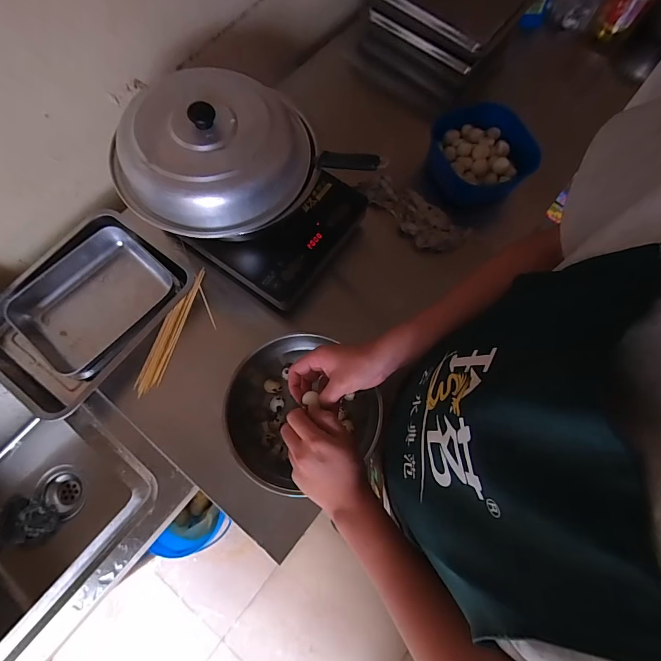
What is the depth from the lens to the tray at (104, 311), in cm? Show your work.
Edges: (37, 351), (144, 243)
Real size across the line of sight ≈ 28.5 cm
Size in the image = √((144 - 37)² + (351 - 243)²) = 152 px
Focal length ≈ 360 px
Depth = focal length · real size / size in the image = 360 · 28.5 / 152 = 67.5 cm
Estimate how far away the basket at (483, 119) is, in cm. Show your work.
Edges: (426, 155), (541, 155)
Real size across the line of sight ≈ 26.6 cm
Size in the image = 541 - 426 = 115 px
Depth = focal length · real size / size in the image = 360 · 26.6 / 115 = 83.3 cm
